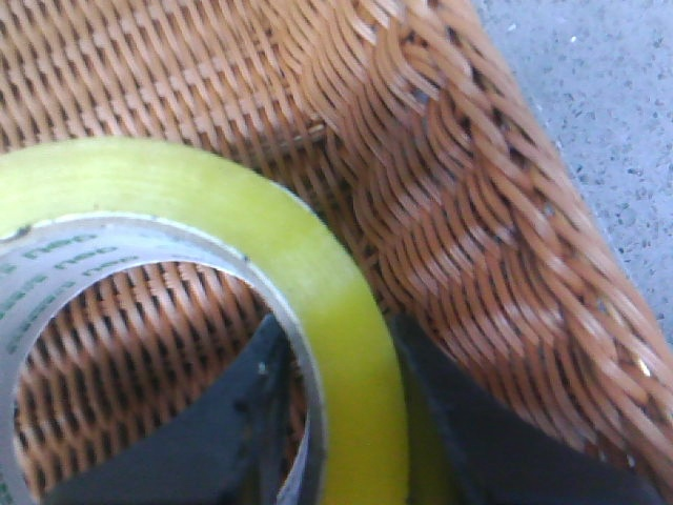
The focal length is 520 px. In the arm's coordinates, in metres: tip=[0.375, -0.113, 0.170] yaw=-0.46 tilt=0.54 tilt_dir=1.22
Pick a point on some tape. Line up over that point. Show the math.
Tape: at (327, 285)
Spot straight below the gripper: (335, 379)
Offset right in the picture ≈ 0.000 m
Offset up in the picture ≈ 0.019 m
Picture right, in the arm's axes = (cos(yaw), sin(yaw)) = (cos(-0.46), sin(-0.46)) = (0.896, -0.444)
Picture up, in the arm's axes = (-sin(yaw), cos(yaw)) = (0.444, 0.896)
Move = offset right × picture right + offset up × picture up = 0.000 × (0.896, -0.444) + 0.019 × (0.444, 0.896) = (0.008, 0.017) m
Target = tip + move = (0.375, -0.113) + (0.008, 0.017) = (0.383, -0.096) m
Length of the move = √(0.008² + 0.017²) = 0.019 m
Lined up before moving (within 0.02 m)? 0.019 < 0.02, so yes
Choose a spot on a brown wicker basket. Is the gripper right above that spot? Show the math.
Brown wicker basket: at (473, 233)
Spot straight below the gripper: (335, 379)
Offset right in the picture ≈ 0.034 m
Offset up in the picture ≈ 0.036 m
Picture right, in the arm's axes = (cos(yaw), sin(yaw)) = (cos(-0.46), sin(-0.46)) = (0.896, -0.444)
Picture up, in the arm's axes = (-sin(yaw), cos(yaw)) = (0.444, 0.896)
Move = offset right × picture right + offset up × picture up = 0.034 × (0.896, -0.444) + 0.036 × (0.444, 0.896) = (0.046, 0.017) m
Target = tip + move = (0.375, -0.113) + (0.046, 0.017) = (0.421, -0.096) m
Length of the move = √(0.046² + 0.017²) = 0.049 m
Lined up (within 0.02 m)? 0.049 ≥ 0.02, so no
